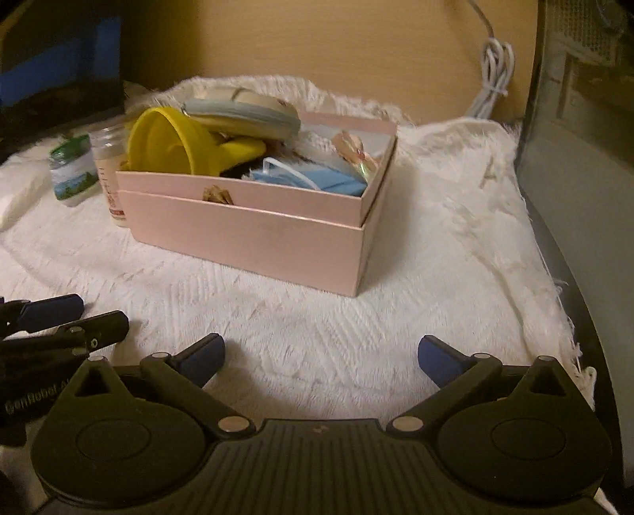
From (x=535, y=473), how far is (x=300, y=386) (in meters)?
0.115

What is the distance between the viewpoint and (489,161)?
27.8cm

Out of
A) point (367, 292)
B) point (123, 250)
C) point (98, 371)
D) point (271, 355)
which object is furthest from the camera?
point (123, 250)

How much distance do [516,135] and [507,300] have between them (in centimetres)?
24.7

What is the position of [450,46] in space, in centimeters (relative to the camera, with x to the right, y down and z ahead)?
(16.1, -28.3, 26.7)

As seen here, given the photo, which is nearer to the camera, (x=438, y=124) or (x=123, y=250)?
(x=123, y=250)

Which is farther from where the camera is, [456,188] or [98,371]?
[456,188]

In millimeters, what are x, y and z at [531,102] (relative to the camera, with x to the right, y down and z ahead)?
(220, -178, 217)

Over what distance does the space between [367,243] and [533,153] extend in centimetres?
22.0

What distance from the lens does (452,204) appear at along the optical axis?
255mm

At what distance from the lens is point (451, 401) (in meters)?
0.064

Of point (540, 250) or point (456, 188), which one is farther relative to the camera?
point (456, 188)

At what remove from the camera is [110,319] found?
5.43 inches

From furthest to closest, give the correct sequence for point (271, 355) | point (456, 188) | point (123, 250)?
point (456, 188) → point (123, 250) → point (271, 355)

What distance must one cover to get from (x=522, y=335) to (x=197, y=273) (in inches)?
8.57

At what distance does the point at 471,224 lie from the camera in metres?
0.222

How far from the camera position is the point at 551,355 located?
0.112 metres

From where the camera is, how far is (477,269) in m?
0.196

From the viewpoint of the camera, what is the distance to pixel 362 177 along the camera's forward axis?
0.754 feet

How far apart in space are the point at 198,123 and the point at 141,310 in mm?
129

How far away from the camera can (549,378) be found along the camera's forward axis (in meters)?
0.067

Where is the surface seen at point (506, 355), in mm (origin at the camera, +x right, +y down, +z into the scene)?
(104, 48, 140)

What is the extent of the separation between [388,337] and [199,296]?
119 mm
